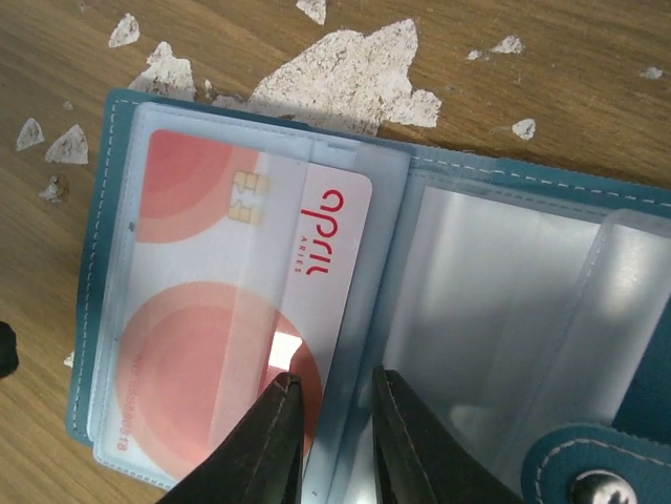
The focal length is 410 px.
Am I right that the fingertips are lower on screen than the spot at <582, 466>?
No.

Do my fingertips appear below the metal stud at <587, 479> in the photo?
No.

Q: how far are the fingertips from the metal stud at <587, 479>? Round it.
Something like 5 centimetres.

